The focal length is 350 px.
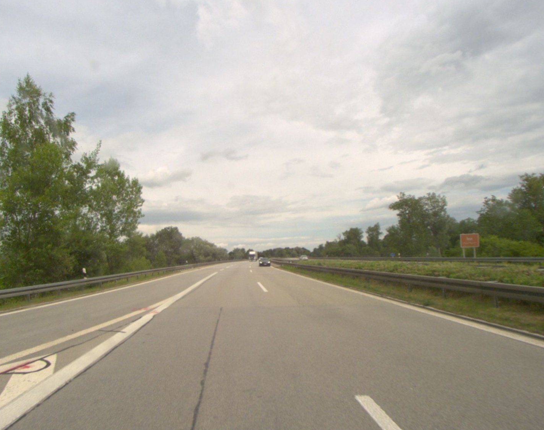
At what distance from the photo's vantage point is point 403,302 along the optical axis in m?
11.2

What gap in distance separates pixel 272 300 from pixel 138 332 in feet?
18.9

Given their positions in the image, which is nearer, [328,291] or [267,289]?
[328,291]

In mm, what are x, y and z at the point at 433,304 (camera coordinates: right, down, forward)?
(4485, 2587, 10285)

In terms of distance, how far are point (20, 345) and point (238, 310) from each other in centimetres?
586

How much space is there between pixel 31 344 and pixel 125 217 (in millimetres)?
23717

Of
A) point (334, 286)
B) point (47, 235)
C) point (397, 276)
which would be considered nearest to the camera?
point (397, 276)

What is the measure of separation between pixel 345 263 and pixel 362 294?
7552 mm

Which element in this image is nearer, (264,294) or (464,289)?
(464,289)

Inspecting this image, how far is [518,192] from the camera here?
87376 millimetres

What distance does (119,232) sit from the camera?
30695 millimetres

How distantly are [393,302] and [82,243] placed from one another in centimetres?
1740

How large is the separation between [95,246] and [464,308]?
61.8ft

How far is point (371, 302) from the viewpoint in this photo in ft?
38.3

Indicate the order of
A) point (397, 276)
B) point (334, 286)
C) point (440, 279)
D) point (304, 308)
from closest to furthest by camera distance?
point (304, 308) → point (440, 279) → point (397, 276) → point (334, 286)

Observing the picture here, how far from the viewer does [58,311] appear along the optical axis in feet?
36.4

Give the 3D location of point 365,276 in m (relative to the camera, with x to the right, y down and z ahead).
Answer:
(3.99, 2.78, 15.79)

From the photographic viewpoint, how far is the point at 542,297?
691 cm

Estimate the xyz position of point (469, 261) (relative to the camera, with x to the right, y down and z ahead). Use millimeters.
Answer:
(17314, 4427, 33347)

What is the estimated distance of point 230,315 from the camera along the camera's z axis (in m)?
9.40

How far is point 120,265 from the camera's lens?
2882cm

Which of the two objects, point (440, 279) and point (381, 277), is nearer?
point (440, 279)

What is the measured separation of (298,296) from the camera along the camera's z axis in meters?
13.3
